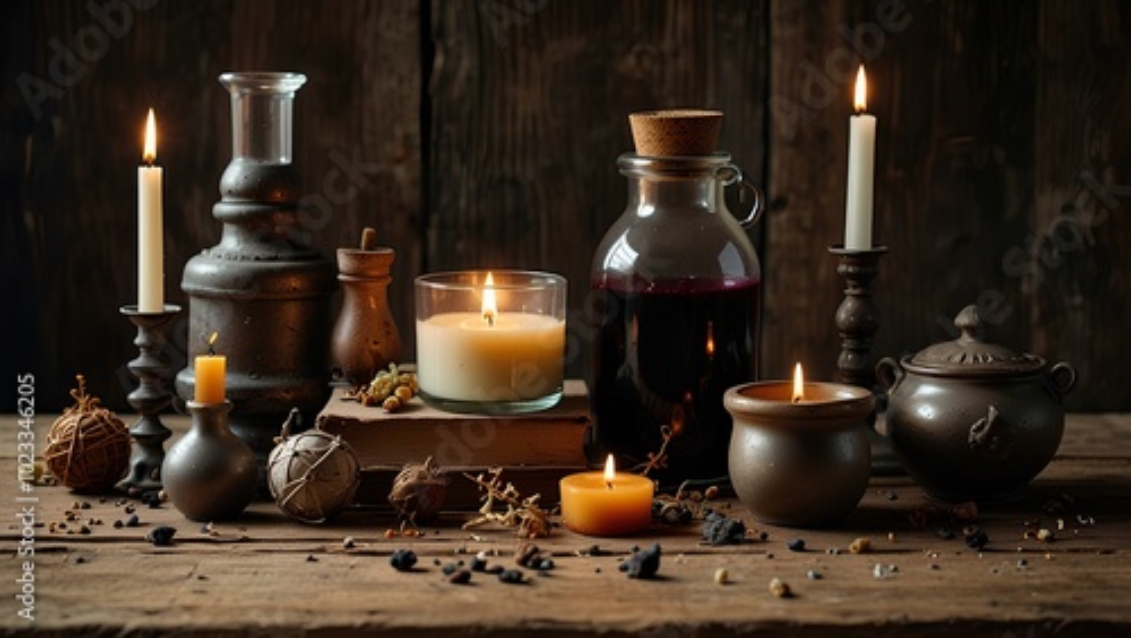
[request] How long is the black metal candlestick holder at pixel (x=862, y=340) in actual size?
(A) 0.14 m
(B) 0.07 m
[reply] A
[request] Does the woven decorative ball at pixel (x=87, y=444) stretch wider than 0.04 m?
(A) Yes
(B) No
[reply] A
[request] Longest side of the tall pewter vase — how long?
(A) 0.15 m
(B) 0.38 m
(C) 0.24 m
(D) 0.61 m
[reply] C
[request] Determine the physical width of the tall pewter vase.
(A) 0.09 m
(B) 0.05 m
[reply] A
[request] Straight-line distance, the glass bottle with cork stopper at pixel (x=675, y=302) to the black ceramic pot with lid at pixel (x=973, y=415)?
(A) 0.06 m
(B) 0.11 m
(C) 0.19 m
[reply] C
